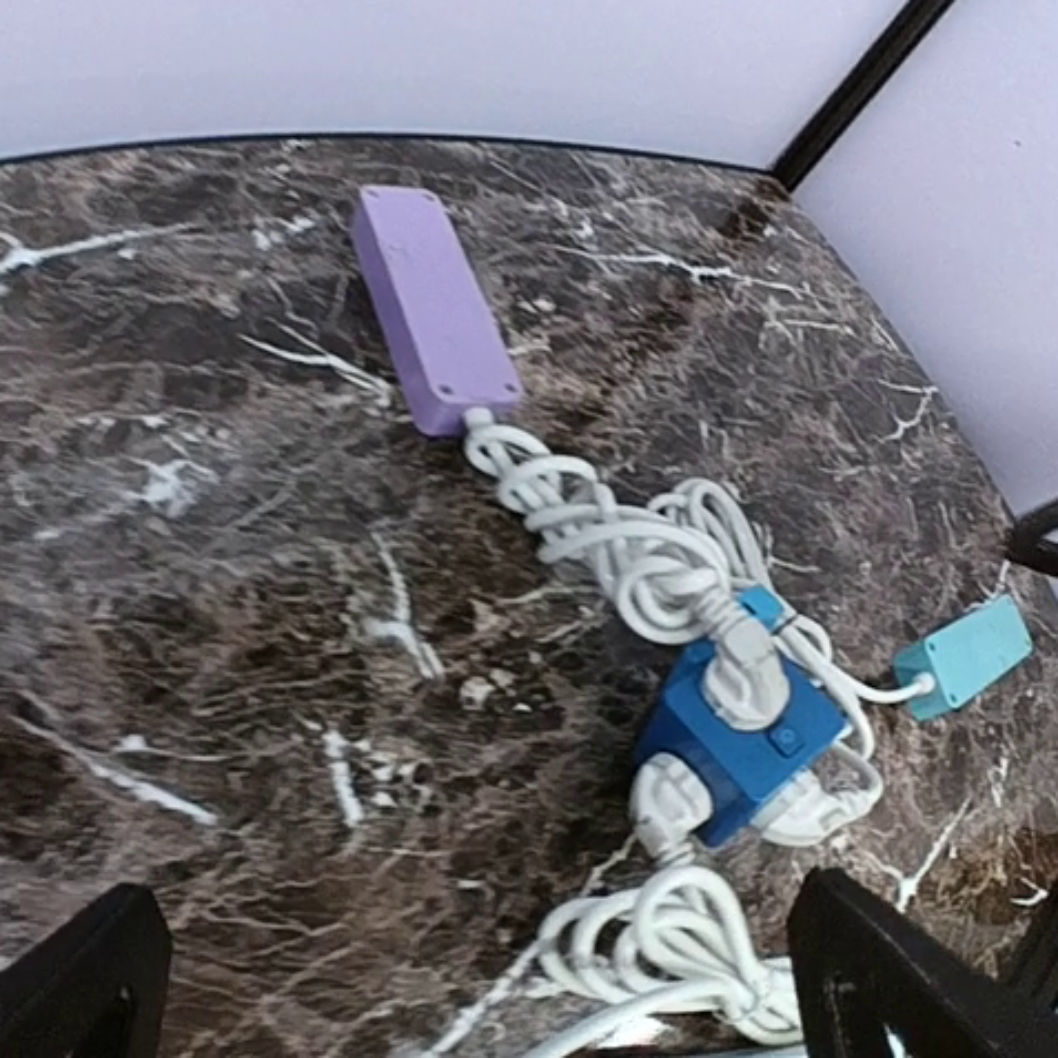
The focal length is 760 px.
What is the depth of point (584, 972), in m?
0.231
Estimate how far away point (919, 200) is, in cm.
67.4
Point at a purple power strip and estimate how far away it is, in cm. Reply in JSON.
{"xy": [453, 364], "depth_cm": 36.6}
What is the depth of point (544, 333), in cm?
44.8
